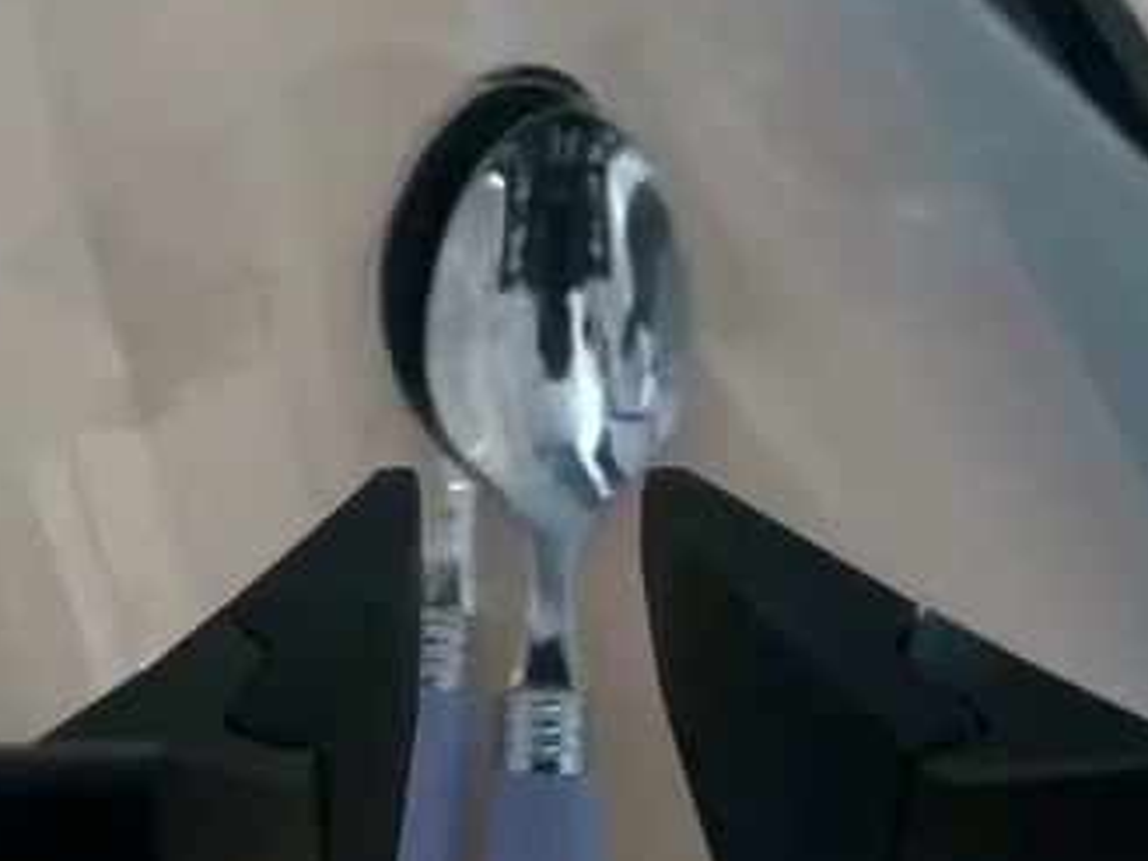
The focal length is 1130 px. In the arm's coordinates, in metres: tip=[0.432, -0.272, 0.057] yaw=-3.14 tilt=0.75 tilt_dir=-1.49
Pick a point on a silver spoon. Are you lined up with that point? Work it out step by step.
Silver spoon: at (561, 278)
Spot straight below the gripper: (545, 572)
Gap right in the image ≈ 0.003 m
Gap up in the image ≈ 0.034 m
Image right, in the arm's axes = (cos(yaw), sin(yaw)) = (cos(-3.14), sin(-3.14)) = (-1.000, -0.002)
Image up, in the arm's axes = (-sin(yaw), cos(yaw)) = (0.002, -1.000)
Move = gap right × image right + gap up × image up = 0.003 × (-1.000, -0.002) + 0.034 × (0.002, -1.000) = (-0.003, -0.034) m
Target = tip + move = (0.432, -0.272) + (-0.003, -0.034) = (0.429, -0.306) m
Distance to move = √((-0.003)² + (-0.034)²) = 0.034 m
Lined up (within 0.02 m)? 0.034 ≥ 0.02, so no
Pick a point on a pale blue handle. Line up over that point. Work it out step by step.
Pale blue handle: at (544, 820)
Spot straight below the gripper: (545, 572)
Gap right in the image ≈ -0.001 m
Gap up in the image ≈ -0.029 m
Image right, in the arm's axes = (cos(yaw), sin(yaw)) = (cos(-3.14), sin(-3.14)) = (-1.000, -0.002)
Image up, in the arm's axes = (-sin(yaw), cos(yaw)) = (0.002, -1.000)
Move = gap right × image right + gap up × image up = -0.001 × (-1.000, -0.002) + (-0.029) × (0.002, -1.000) = (0.001, 0.029) m
Target = tip + move = (0.432, -0.272) + (0.001, 0.029) = (0.433, -0.243) m
Distance to move = √(0.001² + 0.029²) = 0.029 m
Lined up already (within 0.02 m)? 0.029 ≥ 0.02, so no
